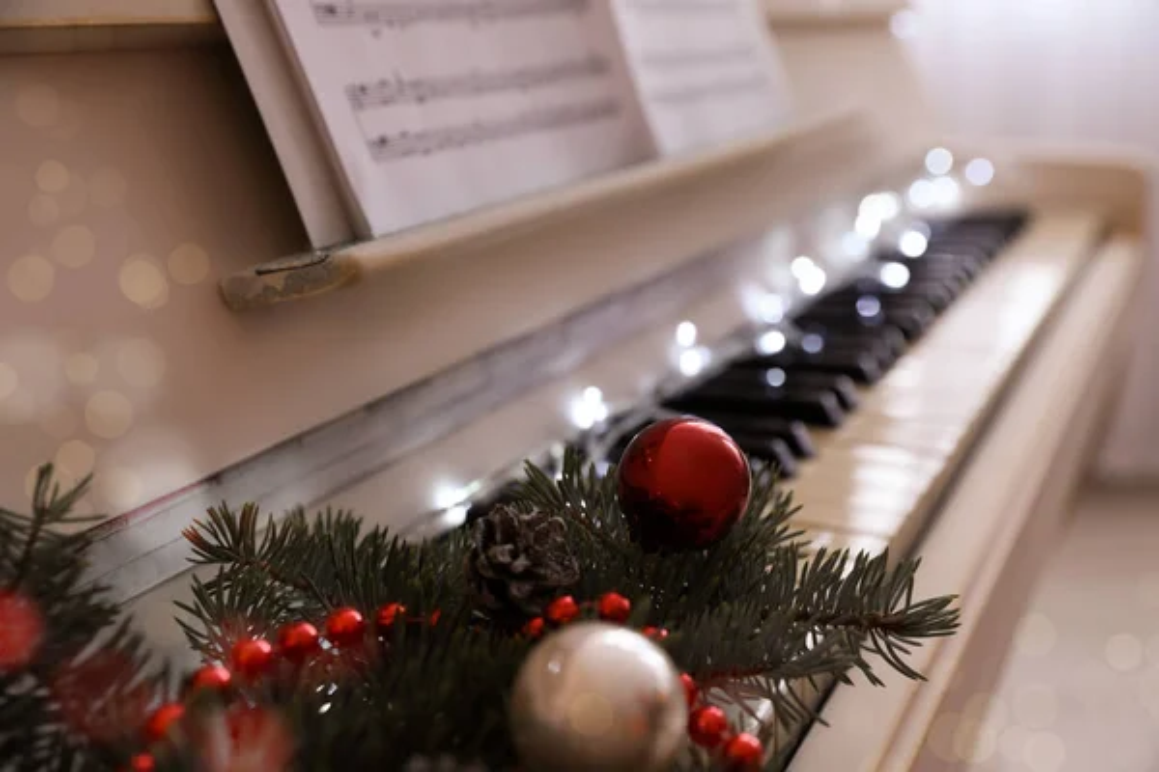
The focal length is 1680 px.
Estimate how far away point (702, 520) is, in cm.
60.6
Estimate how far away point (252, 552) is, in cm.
59.5
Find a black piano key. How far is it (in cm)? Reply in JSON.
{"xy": [765, 404], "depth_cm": 94.0}
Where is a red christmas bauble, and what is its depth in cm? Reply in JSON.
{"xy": [682, 485], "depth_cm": 59.8}
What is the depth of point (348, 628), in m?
0.548
